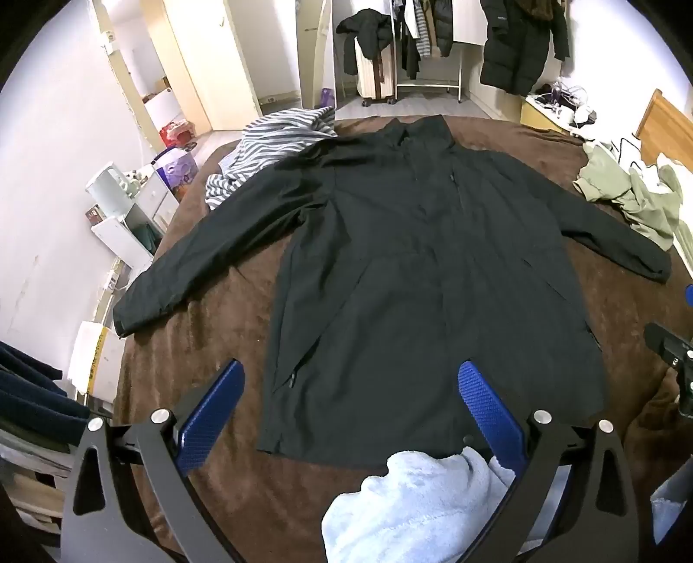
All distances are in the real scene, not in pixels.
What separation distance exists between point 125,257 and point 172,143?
173.0cm

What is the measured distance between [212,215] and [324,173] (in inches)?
10.64

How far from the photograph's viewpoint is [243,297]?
1.477ft

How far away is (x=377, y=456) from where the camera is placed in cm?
29.0

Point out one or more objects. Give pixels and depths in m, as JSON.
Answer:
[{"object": "striped garment", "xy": [273, 143], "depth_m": 0.572}, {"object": "large black jacket", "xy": [412, 268], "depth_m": 0.427}, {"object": "brown bedspread", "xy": [208, 329], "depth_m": 0.421}, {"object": "light blue fleece garment", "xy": [416, 503], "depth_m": 0.184}]

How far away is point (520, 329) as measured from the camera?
1.147ft

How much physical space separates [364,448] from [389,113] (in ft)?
6.913

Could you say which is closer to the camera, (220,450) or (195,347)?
(220,450)

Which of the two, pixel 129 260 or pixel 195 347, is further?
pixel 129 260

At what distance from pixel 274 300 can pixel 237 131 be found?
89.28 inches

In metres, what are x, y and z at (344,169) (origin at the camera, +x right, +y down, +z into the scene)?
(-0.008, -0.274, 0.585)

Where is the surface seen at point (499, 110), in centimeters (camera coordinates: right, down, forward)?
(113.9, -132.4, 143.8)

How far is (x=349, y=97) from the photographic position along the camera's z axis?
197.4cm

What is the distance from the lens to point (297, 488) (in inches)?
10.86

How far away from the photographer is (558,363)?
310 millimetres

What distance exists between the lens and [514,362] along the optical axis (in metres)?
0.327

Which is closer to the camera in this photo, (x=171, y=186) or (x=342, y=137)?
(x=342, y=137)

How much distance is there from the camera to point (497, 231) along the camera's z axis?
0.447m
